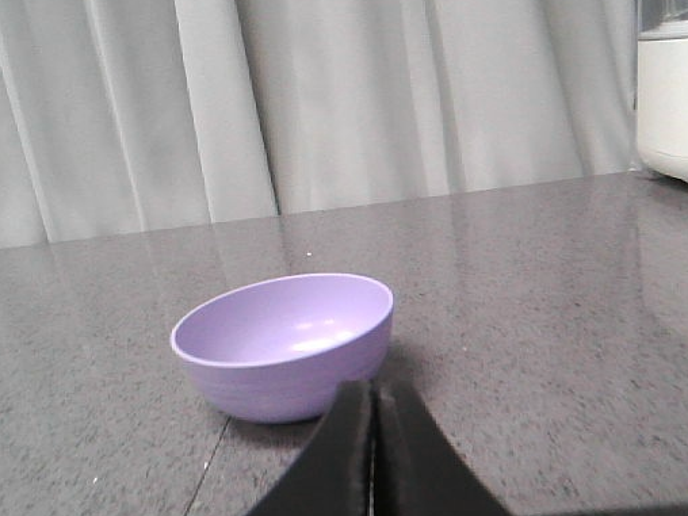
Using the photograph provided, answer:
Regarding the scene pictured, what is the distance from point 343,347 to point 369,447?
0.849 ft

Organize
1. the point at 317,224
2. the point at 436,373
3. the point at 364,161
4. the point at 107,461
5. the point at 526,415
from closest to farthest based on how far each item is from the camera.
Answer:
the point at 526,415, the point at 107,461, the point at 436,373, the point at 317,224, the point at 364,161

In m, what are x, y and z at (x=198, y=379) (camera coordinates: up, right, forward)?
(-0.067, -0.079, 0.372)

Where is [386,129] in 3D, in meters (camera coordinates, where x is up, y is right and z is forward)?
(0.171, 0.057, 0.888)

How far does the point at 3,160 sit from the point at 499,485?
2.810 feet

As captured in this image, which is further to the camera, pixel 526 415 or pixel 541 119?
pixel 541 119

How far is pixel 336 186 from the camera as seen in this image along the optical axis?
0.920 meters

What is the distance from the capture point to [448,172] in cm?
90.3

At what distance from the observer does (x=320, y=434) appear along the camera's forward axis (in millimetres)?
95

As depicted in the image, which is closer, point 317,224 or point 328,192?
point 317,224

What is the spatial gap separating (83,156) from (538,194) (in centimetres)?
60.5

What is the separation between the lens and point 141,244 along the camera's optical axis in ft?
2.878

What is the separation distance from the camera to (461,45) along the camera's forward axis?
0.858m

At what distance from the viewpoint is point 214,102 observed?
2.885 feet

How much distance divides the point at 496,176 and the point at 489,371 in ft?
1.730

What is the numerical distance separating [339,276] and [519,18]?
532 millimetres

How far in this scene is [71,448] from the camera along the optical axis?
0.410 m

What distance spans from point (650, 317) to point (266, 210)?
0.576 meters

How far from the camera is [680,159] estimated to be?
71.0cm

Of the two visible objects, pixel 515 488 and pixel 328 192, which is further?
pixel 328 192

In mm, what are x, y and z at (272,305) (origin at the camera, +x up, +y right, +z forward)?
(-33, -49, 462)

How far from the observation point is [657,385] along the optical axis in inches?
14.63

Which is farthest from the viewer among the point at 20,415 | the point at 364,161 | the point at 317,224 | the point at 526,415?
the point at 364,161
